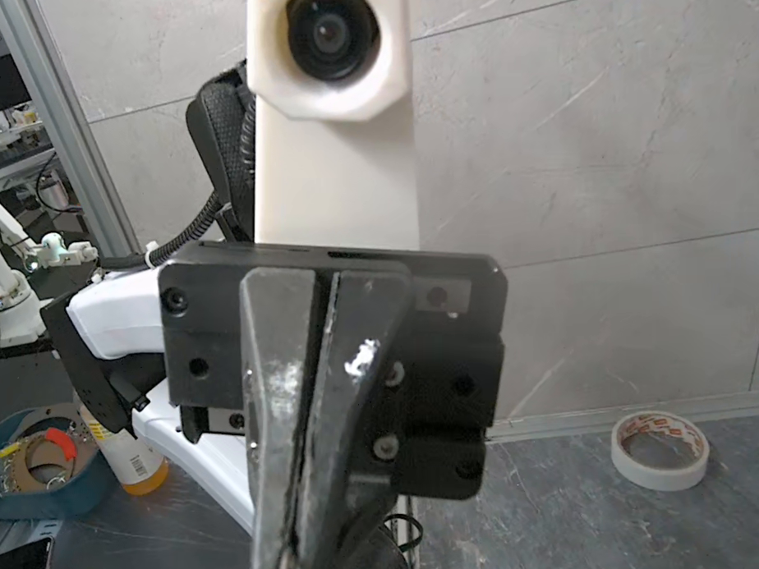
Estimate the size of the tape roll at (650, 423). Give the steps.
True span ≈ 9.1 cm
Edge pixels: (660, 411), (660, 490)
Span in the image = 490 − 411 = 79 px
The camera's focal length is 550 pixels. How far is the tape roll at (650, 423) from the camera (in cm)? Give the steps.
Distance = focal length × true span / span in the image = 550 × 9.1 / 79 = 63.4 cm
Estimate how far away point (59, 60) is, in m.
0.58
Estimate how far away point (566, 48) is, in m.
0.53
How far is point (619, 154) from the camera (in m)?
0.58
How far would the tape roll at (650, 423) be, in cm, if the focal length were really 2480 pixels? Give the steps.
Distance = focal length × true span / span in the image = 2480 × 9.1 / 79 = 285.7 cm
